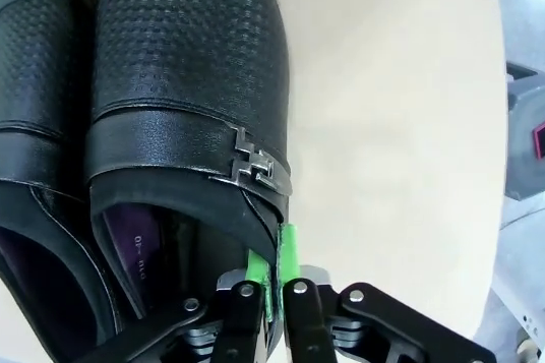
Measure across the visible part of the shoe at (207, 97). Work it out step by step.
True size ≈ 7.8 cm
Endpoints: (93, 99), (288, 96)
Apparent size = √((288 - 93)² + (99 - 96)²) = 195 px
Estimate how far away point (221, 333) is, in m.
0.09
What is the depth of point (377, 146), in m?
0.21
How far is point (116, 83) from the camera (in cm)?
12.6
